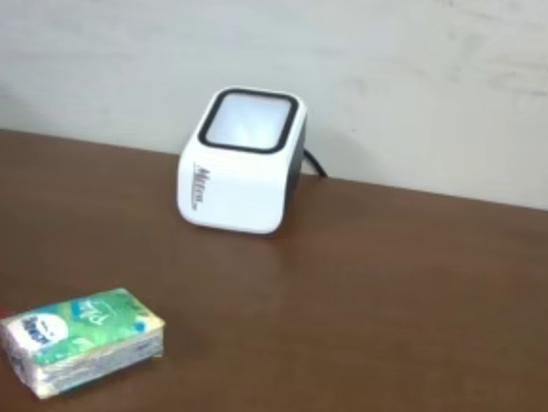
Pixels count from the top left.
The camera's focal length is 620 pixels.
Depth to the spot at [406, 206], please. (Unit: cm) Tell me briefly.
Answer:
About 58.3 cm from the camera.
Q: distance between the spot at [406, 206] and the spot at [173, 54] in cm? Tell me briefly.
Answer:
I get 27.6 cm.
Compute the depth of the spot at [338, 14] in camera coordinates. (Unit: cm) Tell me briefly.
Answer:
Estimated at 57.6 cm.
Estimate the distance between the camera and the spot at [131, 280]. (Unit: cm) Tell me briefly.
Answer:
Looks like 45.7 cm.
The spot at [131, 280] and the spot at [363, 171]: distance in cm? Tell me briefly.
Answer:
About 27.5 cm apart.
